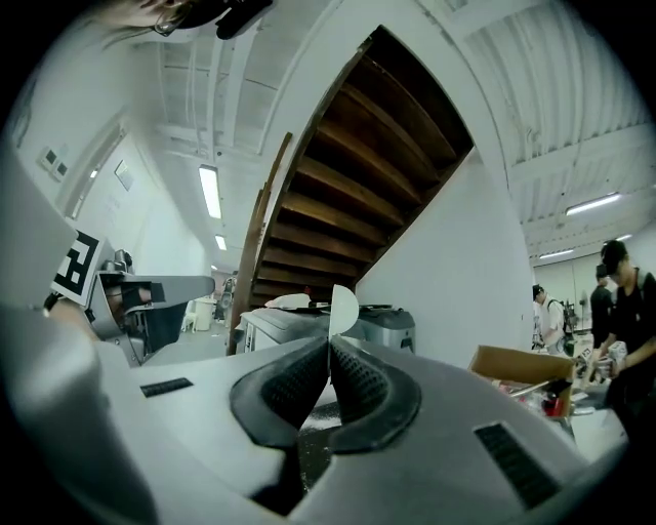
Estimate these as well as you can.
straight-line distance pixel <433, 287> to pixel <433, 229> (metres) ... 0.54
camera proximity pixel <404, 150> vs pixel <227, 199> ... pixel <404, 150>
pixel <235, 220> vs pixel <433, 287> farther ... pixel <235, 220>
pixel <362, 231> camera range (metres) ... 1.45
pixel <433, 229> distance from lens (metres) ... 1.29
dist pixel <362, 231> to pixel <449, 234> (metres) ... 0.80
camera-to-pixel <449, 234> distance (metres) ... 1.16
